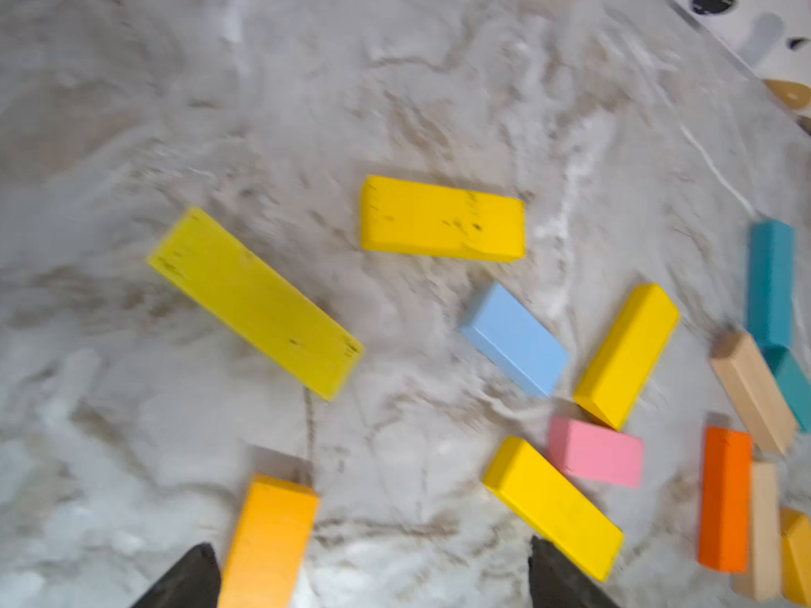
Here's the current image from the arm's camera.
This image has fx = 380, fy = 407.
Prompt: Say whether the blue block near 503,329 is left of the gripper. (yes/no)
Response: no

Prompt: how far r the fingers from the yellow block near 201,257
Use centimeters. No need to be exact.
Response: 13 cm

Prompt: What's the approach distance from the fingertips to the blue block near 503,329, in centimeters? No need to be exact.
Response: 12 cm

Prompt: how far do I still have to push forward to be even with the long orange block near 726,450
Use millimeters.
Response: 139 mm

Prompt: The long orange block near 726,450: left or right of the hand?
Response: right

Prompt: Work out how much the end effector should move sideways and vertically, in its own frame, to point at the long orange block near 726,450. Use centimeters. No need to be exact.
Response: 24 cm right, then 9 cm down

